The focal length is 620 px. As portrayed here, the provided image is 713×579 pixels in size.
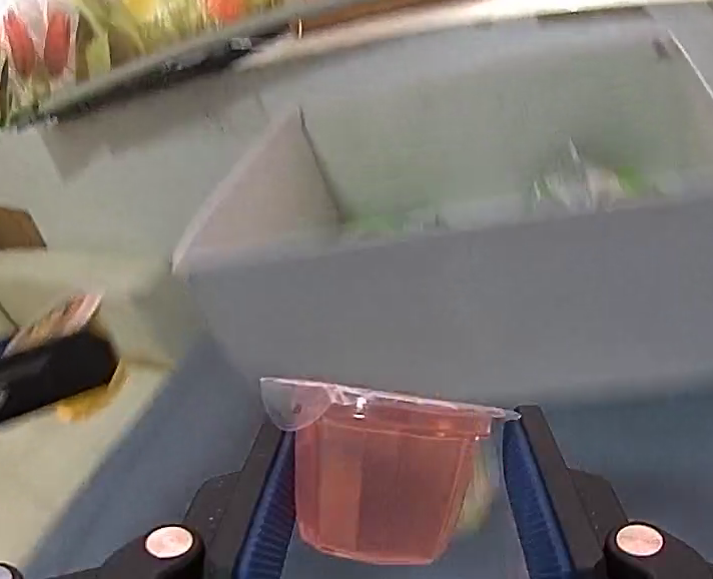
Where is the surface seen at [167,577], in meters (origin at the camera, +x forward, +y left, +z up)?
(0.069, 0.024, -0.036)

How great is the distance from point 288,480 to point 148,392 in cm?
87.6

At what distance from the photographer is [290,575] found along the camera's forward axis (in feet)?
0.93

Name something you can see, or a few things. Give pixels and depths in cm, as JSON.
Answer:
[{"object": "white box", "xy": [491, 296], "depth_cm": 27.4}, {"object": "pink jelly cup", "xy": [380, 491], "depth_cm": 10.8}]

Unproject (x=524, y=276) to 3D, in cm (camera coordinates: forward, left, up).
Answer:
(26.3, -7.3, 0.5)

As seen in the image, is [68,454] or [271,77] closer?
[271,77]

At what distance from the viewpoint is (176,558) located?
0.07m

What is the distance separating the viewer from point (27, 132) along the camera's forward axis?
91.3cm

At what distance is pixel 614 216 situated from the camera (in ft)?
0.76

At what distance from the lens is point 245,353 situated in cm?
34.5

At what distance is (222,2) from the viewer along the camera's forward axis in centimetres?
52.8

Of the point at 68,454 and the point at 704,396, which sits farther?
the point at 68,454

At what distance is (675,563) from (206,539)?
62 mm

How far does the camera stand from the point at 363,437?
0.11 m

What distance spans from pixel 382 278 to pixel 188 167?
21.75 inches

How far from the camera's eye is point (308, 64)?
1.913 feet

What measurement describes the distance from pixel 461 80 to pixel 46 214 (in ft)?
3.05

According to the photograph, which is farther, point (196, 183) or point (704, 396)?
point (196, 183)
